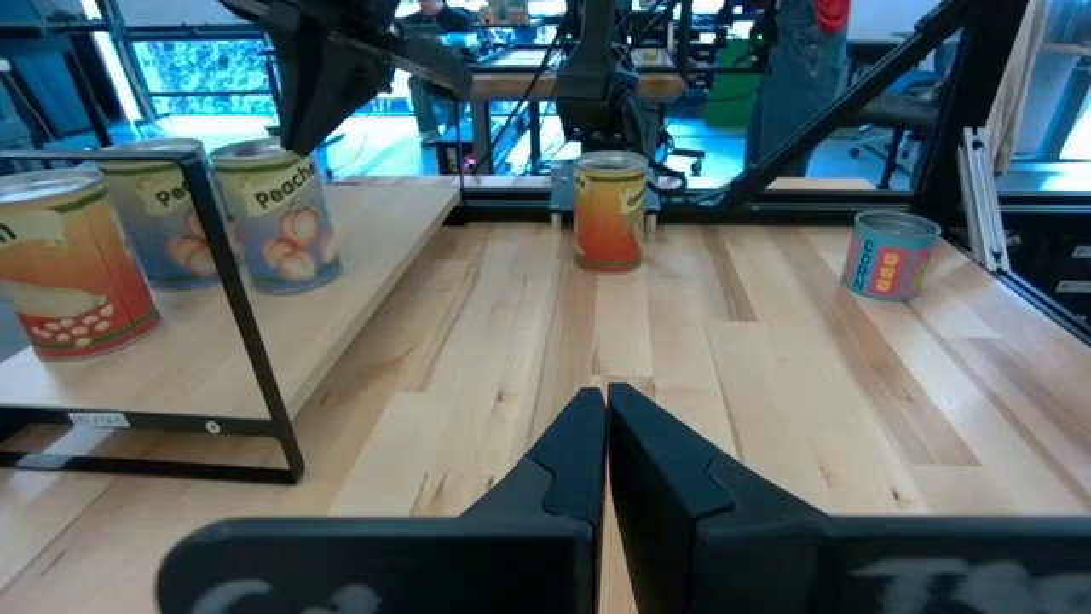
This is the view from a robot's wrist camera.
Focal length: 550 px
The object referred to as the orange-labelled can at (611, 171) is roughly 108 mm long.
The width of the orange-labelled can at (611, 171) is 64 mm.
